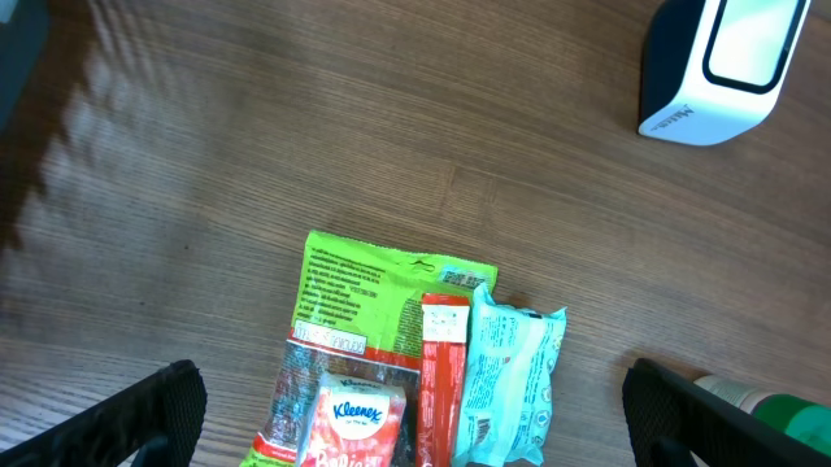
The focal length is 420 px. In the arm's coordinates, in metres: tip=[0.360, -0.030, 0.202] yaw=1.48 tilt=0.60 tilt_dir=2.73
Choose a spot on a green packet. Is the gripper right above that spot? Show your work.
Green packet: pixel (365, 280)
Going straight down, the gripper lands at: (352, 315)
Gap right in the image ≈ 0.008 m
Gap up in the image ≈ 0.023 m
Image right, in the arm's axes = (cos(yaw), sin(yaw)) = (cos(1.48), sin(1.48)) = (0.091, 0.996)
Image up, in the arm's axes = (-sin(yaw), cos(yaw)) = (-0.996, 0.091)
Move = gap right · image right + gap up · image up = 0.008 · (0.091, 0.996) + 0.023 · (-0.996, 0.091) = (-0.022, 0.010) m
Target = tip + move = (0.360, -0.030) + (-0.022, 0.010) = (0.338, -0.020) m
Distance to move = √((-0.022)² + 0.010²) = 0.024 m
Lined up (within 0.02 m)? 0.024 ≥ 0.02, so no
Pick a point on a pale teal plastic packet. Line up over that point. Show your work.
Pale teal plastic packet: pixel (507, 414)
Going straight down, the gripper lands at: (352, 315)
Gap right in the image ≈ 0.109 m
Gap up in the image ≈ -0.068 m
Image right, in the arm's axes = (cos(yaw), sin(yaw)) = (cos(1.48), sin(1.48)) = (0.091, 0.996)
Image up, in the arm's axes = (-sin(yaw), cos(yaw)) = (-0.996, 0.091)
Move = gap right · image right + gap up · image up = 0.109 · (0.091, 0.996) + (-0.068) · (-0.996, 0.091) = (0.078, 0.102) m
Target = tip + move = (0.360, -0.030) + (0.078, 0.102) = (0.438, 0.072) m
Distance to move = √(0.078² + 0.102²) = 0.128 m
Lined up to begin with (within 0.02 m)? 0.128 ≥ 0.02, so no
